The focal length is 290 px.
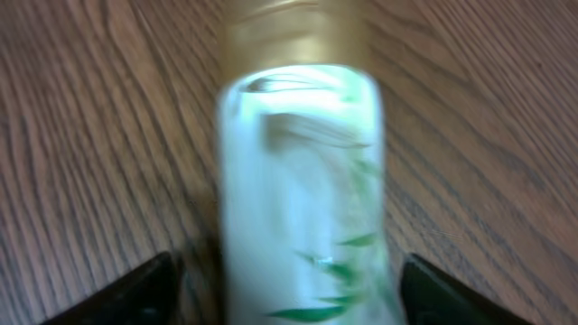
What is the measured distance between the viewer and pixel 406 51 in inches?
5.42

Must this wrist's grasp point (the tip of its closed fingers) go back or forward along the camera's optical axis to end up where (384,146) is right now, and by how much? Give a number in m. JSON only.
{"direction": "forward", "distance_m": 0.028}

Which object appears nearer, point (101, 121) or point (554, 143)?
point (101, 121)

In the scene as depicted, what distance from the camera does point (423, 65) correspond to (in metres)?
0.14

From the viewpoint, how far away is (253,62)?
0.12m

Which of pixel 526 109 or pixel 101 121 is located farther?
pixel 526 109

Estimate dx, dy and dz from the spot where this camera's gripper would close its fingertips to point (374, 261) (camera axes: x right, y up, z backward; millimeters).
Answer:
(32, -2, -12)

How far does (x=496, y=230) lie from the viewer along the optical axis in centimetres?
11.9

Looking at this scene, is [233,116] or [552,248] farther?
[552,248]

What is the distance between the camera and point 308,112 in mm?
94

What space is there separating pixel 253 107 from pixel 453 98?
3.81 inches

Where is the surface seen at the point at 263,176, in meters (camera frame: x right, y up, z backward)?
(-0.007, -0.005, -0.090)

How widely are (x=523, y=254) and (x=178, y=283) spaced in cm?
13.5

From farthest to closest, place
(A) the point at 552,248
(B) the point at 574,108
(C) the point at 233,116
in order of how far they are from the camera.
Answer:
(B) the point at 574,108
(A) the point at 552,248
(C) the point at 233,116

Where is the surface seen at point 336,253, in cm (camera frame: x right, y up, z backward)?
(1.5, -2.8, -8.7)

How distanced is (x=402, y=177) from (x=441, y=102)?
4.2 cm

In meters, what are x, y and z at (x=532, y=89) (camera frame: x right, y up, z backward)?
(0.120, 0.035, -0.141)

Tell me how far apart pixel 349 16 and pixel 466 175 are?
0.294 feet

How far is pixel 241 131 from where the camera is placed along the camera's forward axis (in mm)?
95

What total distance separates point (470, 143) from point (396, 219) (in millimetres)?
52

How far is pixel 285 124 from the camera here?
9.2cm

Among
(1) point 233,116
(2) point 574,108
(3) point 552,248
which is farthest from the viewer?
(2) point 574,108

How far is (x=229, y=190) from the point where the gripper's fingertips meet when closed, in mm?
32

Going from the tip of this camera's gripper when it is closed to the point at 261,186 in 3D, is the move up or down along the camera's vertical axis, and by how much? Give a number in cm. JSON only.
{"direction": "up", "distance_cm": 2.7}

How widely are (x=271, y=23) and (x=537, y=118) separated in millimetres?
133

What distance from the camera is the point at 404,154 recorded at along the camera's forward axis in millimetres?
123

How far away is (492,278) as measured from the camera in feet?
0.37
